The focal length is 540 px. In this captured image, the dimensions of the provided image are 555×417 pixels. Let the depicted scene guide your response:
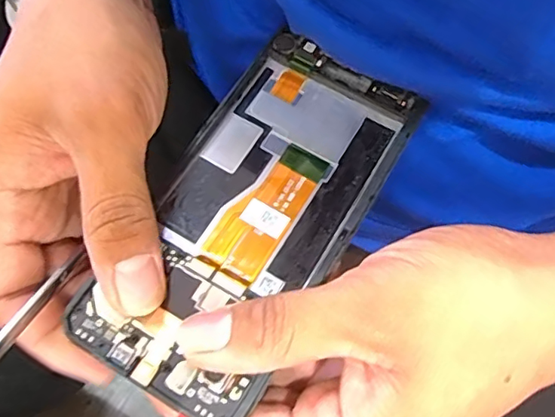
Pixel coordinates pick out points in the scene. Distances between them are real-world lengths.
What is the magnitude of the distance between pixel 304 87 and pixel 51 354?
5.65 inches

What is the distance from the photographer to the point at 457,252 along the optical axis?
164mm

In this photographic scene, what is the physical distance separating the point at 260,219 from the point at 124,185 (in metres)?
0.056

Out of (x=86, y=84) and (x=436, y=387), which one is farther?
(x=86, y=84)

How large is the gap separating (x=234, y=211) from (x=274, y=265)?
26mm

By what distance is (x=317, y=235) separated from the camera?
207 millimetres

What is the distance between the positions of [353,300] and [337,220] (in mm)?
53

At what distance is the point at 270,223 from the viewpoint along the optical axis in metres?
0.208

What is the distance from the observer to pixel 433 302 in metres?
0.157

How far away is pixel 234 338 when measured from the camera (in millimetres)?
170

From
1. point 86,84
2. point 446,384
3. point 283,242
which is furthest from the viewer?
point 283,242

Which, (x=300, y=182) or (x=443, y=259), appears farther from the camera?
(x=300, y=182)

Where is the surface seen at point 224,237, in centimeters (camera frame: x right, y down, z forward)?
(-2.0, 1.1, 20.5)

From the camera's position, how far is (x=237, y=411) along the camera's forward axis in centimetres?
17.7

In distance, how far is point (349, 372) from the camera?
17.0 centimetres

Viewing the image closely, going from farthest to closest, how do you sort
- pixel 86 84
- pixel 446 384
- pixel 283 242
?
pixel 283 242, pixel 86 84, pixel 446 384

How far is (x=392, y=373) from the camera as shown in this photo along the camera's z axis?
0.518ft

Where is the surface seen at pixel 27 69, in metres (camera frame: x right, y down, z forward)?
(-0.083, -0.046, 0.181)

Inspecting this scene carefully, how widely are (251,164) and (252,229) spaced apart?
28 mm

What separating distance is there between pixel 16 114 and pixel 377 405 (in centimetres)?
14.6

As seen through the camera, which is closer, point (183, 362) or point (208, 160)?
point (183, 362)

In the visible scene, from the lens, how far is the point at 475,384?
15.4 centimetres

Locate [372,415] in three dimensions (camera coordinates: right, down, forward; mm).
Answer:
(28, 60, 158)
